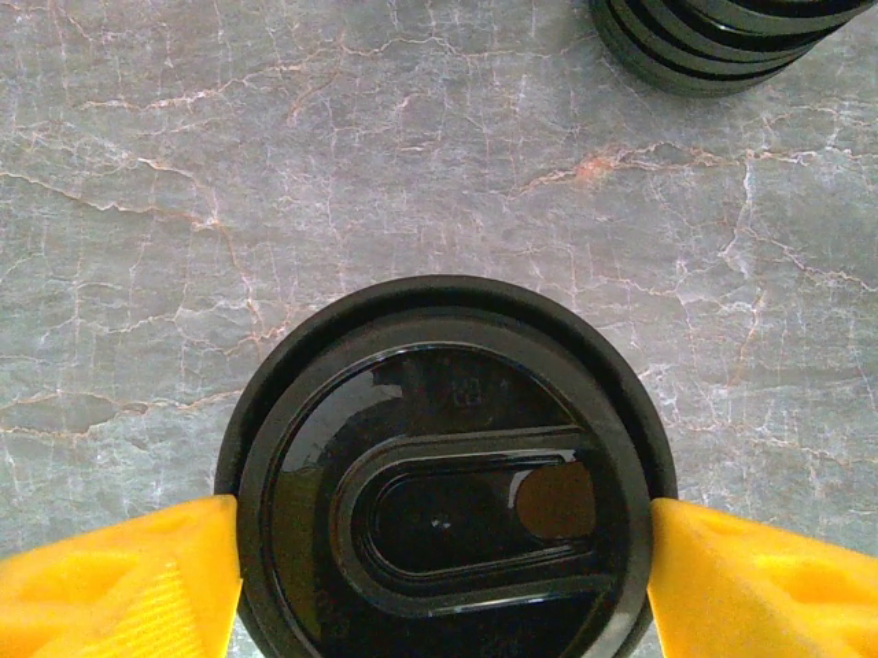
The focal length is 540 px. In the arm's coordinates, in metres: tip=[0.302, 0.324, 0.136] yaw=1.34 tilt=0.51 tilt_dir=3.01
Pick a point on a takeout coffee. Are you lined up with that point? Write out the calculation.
Takeout coffee: pixel (446, 480)
Spot straight below the gripper: (446, 526)
Gap right in the image: about 0.000 m
Gap up in the image: about 0.008 m
Image right, in the arm's axes = (cos(yaw), sin(yaw)) = (cos(1.34), sin(1.34)) = (0.229, 0.973)
Image up, in the arm's axes = (-sin(yaw), cos(yaw)) = (-0.973, 0.229)
Move = gap right * image right + gap up * image up = 0.000 * (0.229, 0.973) + 0.008 * (-0.973, 0.229) = (-0.008, 0.002) m
Target = tip + move = (0.302, 0.324) + (-0.008, 0.002) = (0.294, 0.326) m
Distance to move = sqrt((-0.008)^2 + 0.002^2) = 0.008 m
Lined up (within 0.02 m)? 0.008 < 0.02, so yes
